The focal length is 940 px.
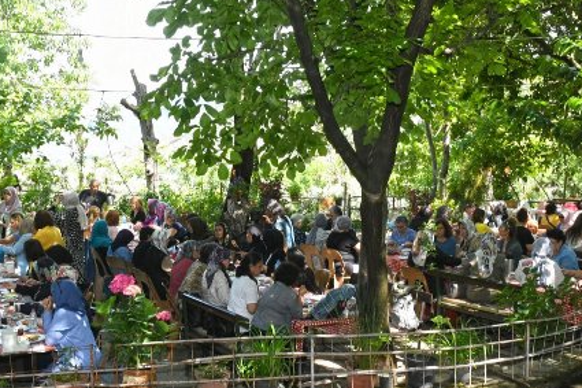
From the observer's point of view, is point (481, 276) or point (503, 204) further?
point (503, 204)

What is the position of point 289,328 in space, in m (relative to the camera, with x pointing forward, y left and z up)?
(10.27, 0.01, -1.47)

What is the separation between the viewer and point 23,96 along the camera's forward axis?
2657 centimetres

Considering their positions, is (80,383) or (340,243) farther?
(340,243)

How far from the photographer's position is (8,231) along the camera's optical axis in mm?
16812

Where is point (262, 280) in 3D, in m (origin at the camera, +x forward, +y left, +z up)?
(13.47, 0.41, -1.24)

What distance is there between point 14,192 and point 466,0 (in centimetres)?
954

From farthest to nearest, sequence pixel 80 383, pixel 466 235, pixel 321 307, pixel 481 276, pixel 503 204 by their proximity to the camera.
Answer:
pixel 503 204, pixel 466 235, pixel 481 276, pixel 321 307, pixel 80 383

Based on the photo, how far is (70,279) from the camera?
30.2ft

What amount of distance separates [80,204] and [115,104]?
15.7 meters

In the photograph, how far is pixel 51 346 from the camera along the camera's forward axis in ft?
29.6

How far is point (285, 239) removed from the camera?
664 inches

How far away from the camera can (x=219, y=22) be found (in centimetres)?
930

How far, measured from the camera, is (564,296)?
11234 millimetres

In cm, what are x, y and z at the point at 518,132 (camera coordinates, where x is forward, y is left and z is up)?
(1720, -421, 114)

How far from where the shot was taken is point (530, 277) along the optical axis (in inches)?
449

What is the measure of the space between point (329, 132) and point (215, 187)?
66.0ft

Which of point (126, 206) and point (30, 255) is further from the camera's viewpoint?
point (126, 206)

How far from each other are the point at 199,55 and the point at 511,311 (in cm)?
515

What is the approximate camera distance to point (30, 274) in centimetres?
1182

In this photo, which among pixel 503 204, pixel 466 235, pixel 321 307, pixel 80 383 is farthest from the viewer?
pixel 503 204

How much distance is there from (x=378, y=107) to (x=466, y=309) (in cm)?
357

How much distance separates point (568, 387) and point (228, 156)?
15.4 ft
